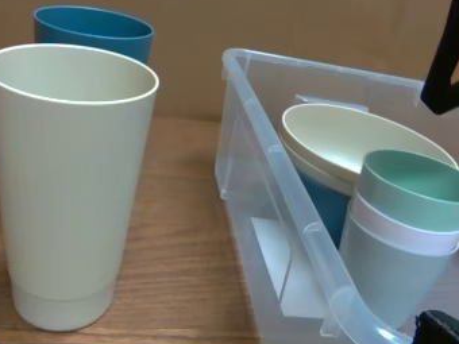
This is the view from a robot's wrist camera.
**wrist cam says up or down from the tool axis for the blue cup at <101, 22>?**
up

**Want to know: the cream tumbler at <57, 215> or the white bowl at <332, 134>, nearer the gripper tips?**
cream tumbler

**L/R offset to the blue cup at <101, 22> from the tips? Report lengths in inches.**
left: 3.2

**How far forward until the jaws are level with the blue cup at <101, 22>? Report lengths in inches. Digits only.**
11.8

